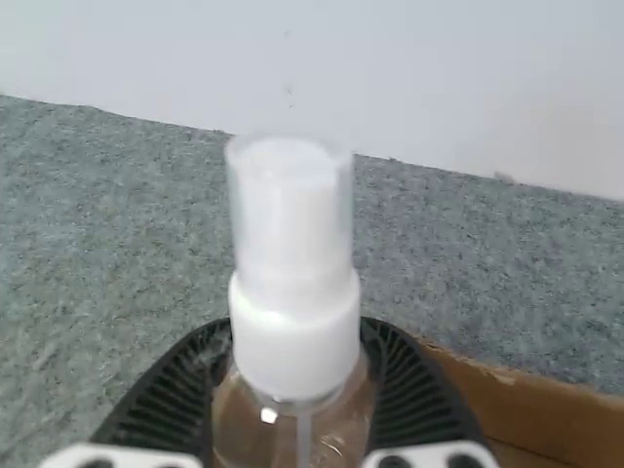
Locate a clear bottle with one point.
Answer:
(291,409)

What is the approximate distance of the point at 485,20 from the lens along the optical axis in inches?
13.66

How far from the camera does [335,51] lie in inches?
15.71

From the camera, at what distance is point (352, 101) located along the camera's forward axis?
42.9 centimetres

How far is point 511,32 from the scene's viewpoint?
1.135 feet

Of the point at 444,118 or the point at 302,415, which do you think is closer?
the point at 302,415

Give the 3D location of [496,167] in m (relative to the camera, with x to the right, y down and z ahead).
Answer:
(0.170, -0.065, 0.425)

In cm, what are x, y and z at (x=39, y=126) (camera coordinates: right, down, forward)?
(-30.2, -11.7, 47.4)

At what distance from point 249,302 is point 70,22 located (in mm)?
477

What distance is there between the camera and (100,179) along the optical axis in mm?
416

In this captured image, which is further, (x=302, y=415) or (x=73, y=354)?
(x=73, y=354)

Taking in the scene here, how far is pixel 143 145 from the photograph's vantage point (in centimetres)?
45.2

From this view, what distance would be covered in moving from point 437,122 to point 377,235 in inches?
5.16

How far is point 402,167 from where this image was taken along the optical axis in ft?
1.413

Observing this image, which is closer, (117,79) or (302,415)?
(302,415)

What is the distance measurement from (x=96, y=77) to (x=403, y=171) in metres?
0.355

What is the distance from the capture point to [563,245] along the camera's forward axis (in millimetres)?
362

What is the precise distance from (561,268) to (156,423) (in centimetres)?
34.1
